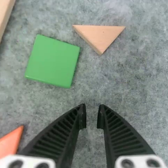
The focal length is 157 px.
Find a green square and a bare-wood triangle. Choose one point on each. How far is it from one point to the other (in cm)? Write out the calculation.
Green square: at (52, 61), depth ≈ 12.0 cm
Bare-wood triangle: at (99, 35), depth ≈ 13.3 cm
Difference across the image ≈ 4.3 cm
Depth difference = 13.3 - 12.0 = 1.3 cm
Straight-line distance = √(difference across the image² + depth difference²) = √(4.3² + 1.3²) = 4.5 cm
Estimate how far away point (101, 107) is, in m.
0.120
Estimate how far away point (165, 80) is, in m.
0.155
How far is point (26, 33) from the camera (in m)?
0.125
